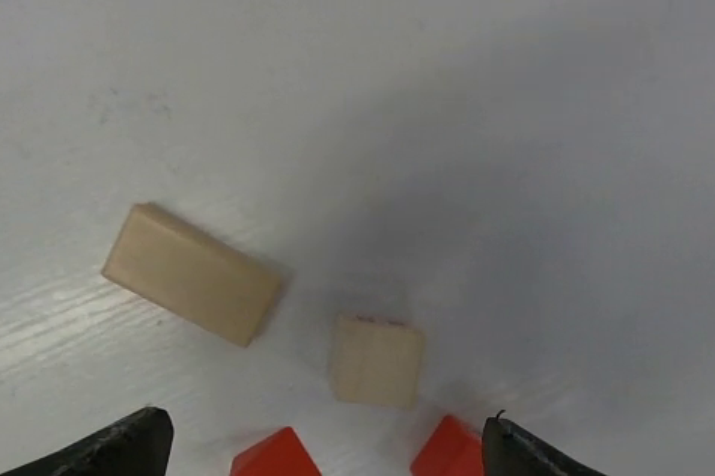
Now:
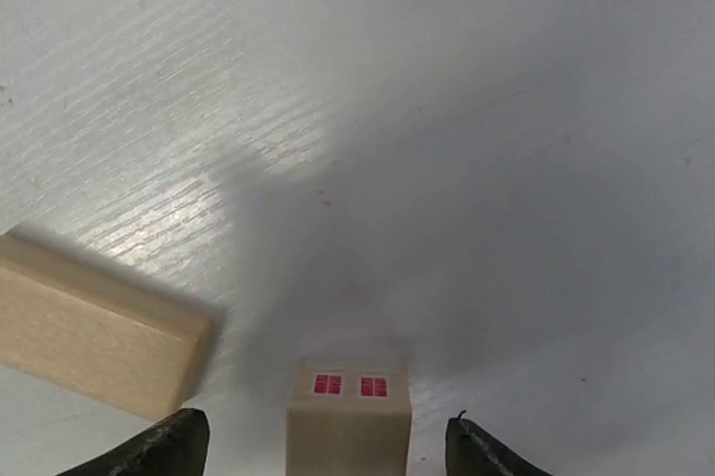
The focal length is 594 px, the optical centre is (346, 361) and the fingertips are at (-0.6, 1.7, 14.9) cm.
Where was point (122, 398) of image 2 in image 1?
[217, 327]
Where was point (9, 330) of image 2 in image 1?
[146, 267]
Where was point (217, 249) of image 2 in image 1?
[293, 228]
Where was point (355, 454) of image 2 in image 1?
[383, 367]
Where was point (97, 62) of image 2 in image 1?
[233, 97]
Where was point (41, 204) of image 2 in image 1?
[177, 185]
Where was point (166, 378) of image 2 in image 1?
[252, 313]
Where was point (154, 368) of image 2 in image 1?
[245, 304]
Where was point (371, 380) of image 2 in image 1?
[394, 321]
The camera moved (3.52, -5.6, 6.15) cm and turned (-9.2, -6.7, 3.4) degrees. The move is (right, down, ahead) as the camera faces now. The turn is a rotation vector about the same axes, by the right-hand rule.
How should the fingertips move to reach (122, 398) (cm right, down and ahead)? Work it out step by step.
Match in image 1: (217, 327)
Lens distortion: small
With the camera's turn undone = (217, 327) rotated by (9.2, 6.7, -3.4) degrees = (282, 237)
Shift in y = 237 - 398 = -161 px
Pixels from centre = 237 - 361 = -124 px
Depth = (focal length × move down - pixels from centre × move ahead) / shift = (594 × (-5.6) - (-124) × 6.15) / (-161) = (-3326.4 - (-762.6)) / (-161) = -2563.8 / (-161) = 15.9 cm
Right of the camera = (x - centre x) × depth / focal length = (122 - 346) × 15.9 / 594 = -6.0 cm
Down from the camera = (y - centre y) × depth / focal length = (398 - 361) × 15.9 / 594 = 1.0 cm
Offset = (right, down, depth) - fingertips = (-6.0, 1.0, 15.9) - (-0.6, 1.7, 14.9) = (-5.4, -0.7, 1.0) cm
Between the fingers? no
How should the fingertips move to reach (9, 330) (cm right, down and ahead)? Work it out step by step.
Match in image 1: (146, 267)
Lens distortion: small
With the camera's turn undone = (146, 267) rotated by (9.2, 6.7, -3.4) degrees = (207, 181)
Shift in x = 207 - 9 = 198 px
Pixels from centre = 207 - 346 = -139 px
Depth = (focal length × move right - pixels from centre × move ahead) / shift = (594 × 3.52 - (-139) × 6.15) / 198 = (2090.88 - (-854.85)) / 198 = 2945.73 / 198 = 14.9 cm
Right of the camera = (x - centre x) × depth / focal length = (9 - 346) × 14.9 / 594 = -8.5 cm
Down from the camera = (y - centre y) × depth / focal length = (330 - 361) × 14.9 / 594 = -0.8 cm
Offset = (right, down, depth) - fingertips = (-8.5, -0.8, 14.9) - (-0.6, 1.7, 14.9) = (-7.9, -2.5, 0.0) cm
Between the fingers? no
